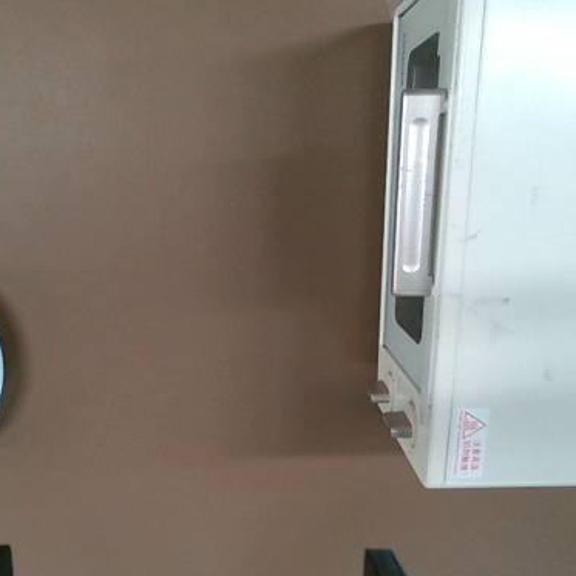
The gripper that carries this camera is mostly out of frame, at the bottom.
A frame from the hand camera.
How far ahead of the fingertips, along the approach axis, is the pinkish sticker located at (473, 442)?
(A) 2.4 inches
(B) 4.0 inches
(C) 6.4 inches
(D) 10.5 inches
(D)
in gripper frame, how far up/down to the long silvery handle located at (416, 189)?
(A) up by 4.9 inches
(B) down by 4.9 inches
(A)
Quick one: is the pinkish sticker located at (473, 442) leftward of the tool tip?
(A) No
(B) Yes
(A)
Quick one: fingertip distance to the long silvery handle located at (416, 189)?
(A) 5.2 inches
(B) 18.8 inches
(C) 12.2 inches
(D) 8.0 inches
(C)
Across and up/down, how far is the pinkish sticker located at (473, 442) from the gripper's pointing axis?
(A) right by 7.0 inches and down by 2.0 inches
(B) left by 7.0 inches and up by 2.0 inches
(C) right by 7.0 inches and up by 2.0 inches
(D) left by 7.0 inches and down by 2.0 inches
(A)
